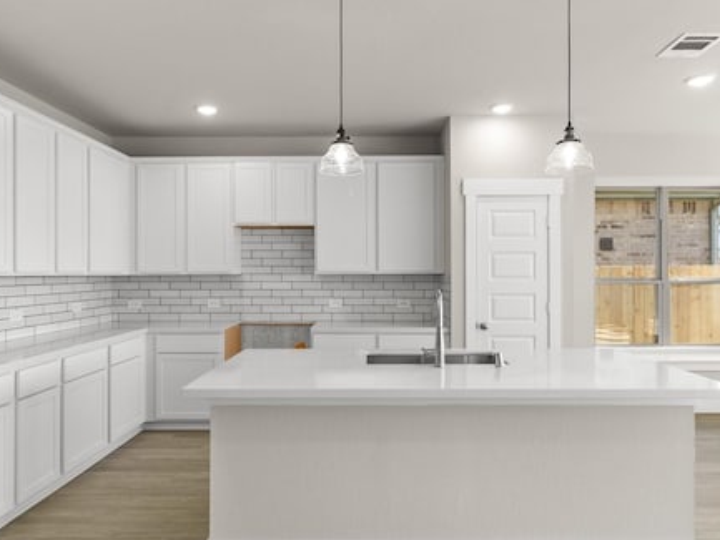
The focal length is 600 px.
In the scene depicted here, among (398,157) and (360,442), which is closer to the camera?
(360,442)

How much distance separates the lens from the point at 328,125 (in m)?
5.16

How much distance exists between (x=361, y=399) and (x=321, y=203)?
3077 millimetres

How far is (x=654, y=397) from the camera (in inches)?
90.6

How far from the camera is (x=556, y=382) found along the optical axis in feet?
7.92

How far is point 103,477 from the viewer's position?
3959 millimetres

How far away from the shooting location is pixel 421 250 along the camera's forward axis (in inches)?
204

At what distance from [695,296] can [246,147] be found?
4.76 m

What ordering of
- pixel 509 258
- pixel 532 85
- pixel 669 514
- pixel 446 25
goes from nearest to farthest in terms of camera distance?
pixel 669 514
pixel 446 25
pixel 532 85
pixel 509 258

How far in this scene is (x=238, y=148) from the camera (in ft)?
18.5

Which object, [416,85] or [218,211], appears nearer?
[416,85]

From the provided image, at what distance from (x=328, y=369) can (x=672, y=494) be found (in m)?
1.61

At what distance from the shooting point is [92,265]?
15.0 feet

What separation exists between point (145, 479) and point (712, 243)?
18.6 ft

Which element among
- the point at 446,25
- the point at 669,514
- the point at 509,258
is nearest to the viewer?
the point at 669,514

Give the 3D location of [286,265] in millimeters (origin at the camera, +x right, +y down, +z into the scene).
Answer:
(-676, -48, 5580)

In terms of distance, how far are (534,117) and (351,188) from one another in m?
1.63

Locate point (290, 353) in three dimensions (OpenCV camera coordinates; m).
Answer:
(-0.38, 0.45, 3.29)

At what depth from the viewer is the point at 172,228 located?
17.4 ft

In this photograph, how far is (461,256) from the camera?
15.8ft

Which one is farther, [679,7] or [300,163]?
[300,163]

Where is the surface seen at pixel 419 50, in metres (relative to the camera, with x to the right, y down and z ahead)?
(0.35, -1.26, 3.42)

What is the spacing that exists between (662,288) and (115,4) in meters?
5.55
